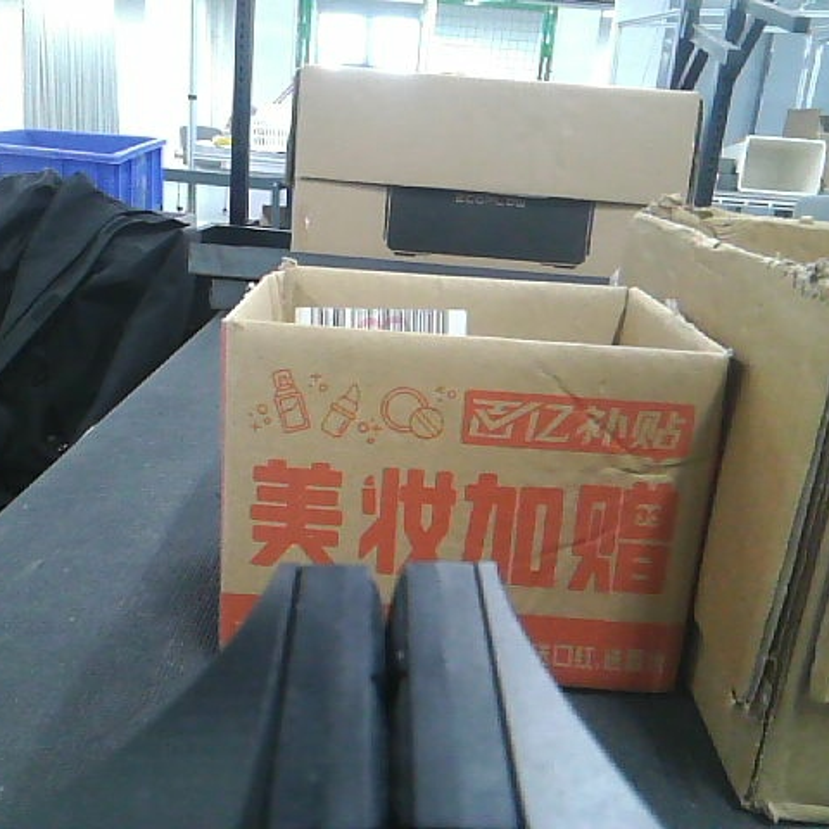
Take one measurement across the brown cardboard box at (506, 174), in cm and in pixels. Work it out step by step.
True size ≈ 47.2 cm
Edge pixels: (291, 159), (688, 187)
Size in pixels = √((688 - 291)² + (187 - 159)²) = 398 px
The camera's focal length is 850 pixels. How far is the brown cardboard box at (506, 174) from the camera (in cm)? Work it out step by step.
Depth = focal length · true size / size in pixels = 850 · 47.2 / 398 = 100.8 cm
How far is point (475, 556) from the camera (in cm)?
34.3
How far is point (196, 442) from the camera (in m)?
0.576
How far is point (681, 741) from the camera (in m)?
0.337
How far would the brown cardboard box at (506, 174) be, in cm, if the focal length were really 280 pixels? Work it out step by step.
Depth = focal length · true size / size in pixels = 280 · 47.2 / 398 = 33.2 cm
